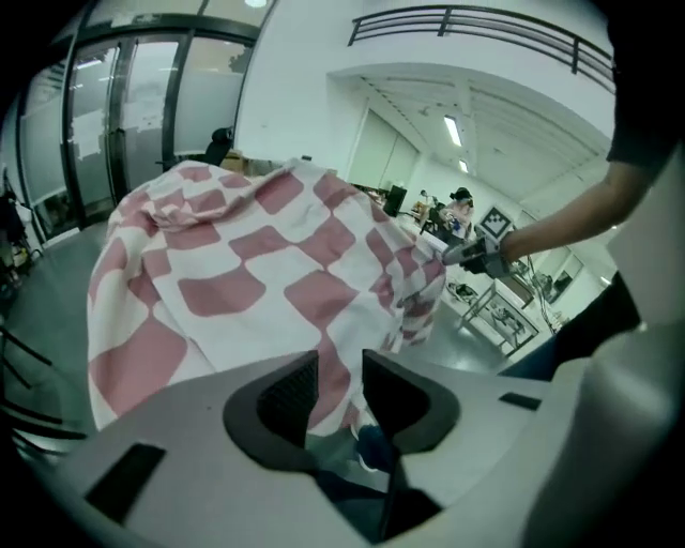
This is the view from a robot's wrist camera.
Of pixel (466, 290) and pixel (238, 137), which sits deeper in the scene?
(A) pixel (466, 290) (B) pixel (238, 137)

A

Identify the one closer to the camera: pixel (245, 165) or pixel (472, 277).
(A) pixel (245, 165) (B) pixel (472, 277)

A

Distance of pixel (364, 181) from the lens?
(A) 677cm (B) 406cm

B

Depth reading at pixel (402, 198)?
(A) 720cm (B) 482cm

B

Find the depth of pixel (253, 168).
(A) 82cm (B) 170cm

B

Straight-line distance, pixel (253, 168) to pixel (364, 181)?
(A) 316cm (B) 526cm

A

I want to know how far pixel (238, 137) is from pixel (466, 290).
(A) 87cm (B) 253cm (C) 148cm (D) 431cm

D

